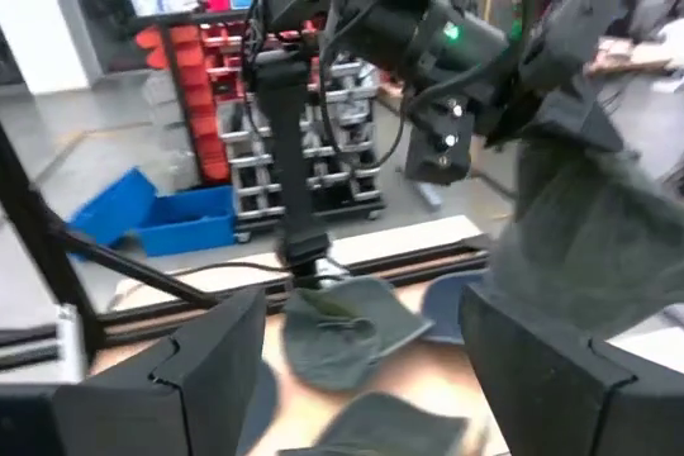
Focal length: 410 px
### How far do I need to slide sideways to line up with the held hat at (x=598, y=215) in m? Roughly is fine. Answer in JSON. Count left as positive.
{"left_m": -0.18}

### How far is the held hat at (x=598, y=215) beyond where the jaws currently end, along the gripper axis in m? Roughly is fine. Answer in JSON.
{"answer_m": 0.17}

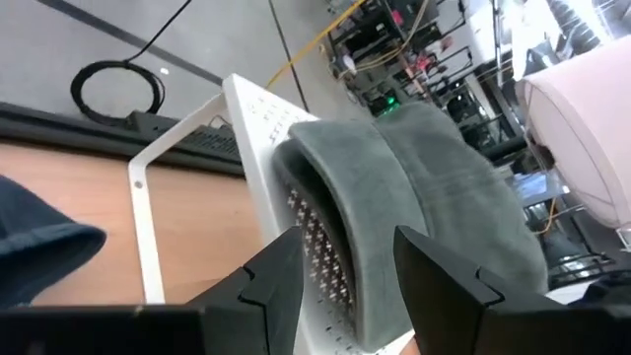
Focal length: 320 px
### How far do I need to slide sideways to line up with the grey-green hat at (x=444, y=187) in m? Roughly is fine. Answer in JSON. Count left as positive.
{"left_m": -0.07}

### How far is the grey-green hat at (x=444, y=187) beyond where the jaws currently end, along the gripper axis in m? Roughly is fine. Answer in JSON.
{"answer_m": 0.09}

